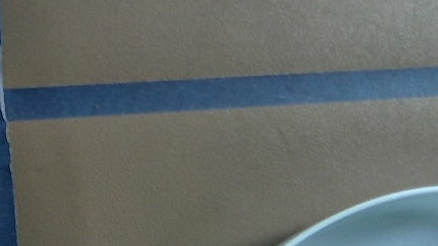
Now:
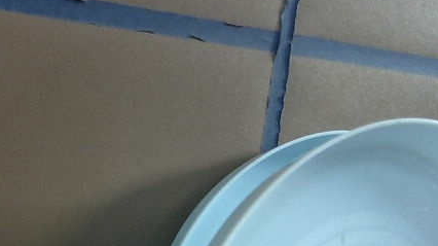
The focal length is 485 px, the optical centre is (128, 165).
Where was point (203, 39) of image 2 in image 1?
out of view
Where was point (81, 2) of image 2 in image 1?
out of view
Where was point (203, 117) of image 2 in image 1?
out of view
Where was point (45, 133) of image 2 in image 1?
out of view
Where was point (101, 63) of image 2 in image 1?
out of view
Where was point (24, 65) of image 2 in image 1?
out of view
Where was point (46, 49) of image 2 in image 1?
out of view
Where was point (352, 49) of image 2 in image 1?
out of view
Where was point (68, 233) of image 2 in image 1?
out of view
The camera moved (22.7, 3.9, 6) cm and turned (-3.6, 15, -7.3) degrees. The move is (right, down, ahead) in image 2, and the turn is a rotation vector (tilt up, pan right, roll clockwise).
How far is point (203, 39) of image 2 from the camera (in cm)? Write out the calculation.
In image 1: out of view, so can't triangulate
Depth by eye: about 20.4 cm
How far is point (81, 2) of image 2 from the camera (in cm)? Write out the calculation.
In image 1: out of view, so can't triangulate
Depth by eye: about 18.5 cm
